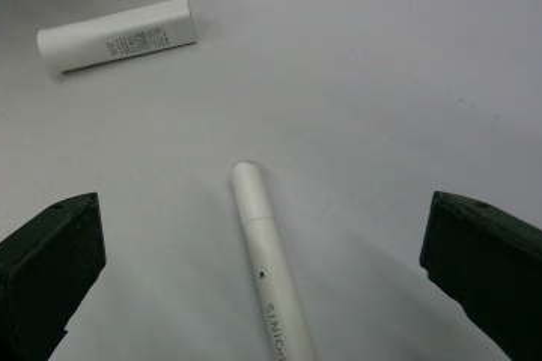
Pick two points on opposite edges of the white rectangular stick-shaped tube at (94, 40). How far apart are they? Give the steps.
Real span: about 8.7 cm
Endpoints: (41, 52), (190, 19)
Apparent span = sqrt((190 - 41)^2 + (52 - 19)^2) = 153 px
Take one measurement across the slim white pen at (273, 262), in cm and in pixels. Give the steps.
Real span: about 1.1 cm
Endpoints: (253, 268), (285, 259)
Apparent span = sqrt((285 - 253)^2 + (268 - 259)^2) = 33 px
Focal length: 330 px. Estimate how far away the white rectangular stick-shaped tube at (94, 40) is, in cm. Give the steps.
Depth = focal length * real span / apparent span = 330 * 8.7 / 153 = 18.8 cm
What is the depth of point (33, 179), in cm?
16.2
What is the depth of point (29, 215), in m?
0.150
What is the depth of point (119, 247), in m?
0.136
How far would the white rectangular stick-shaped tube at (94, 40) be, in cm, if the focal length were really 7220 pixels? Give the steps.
Depth = focal length * real span / apparent span = 7220 * 8.7 / 153 = 410.5 cm
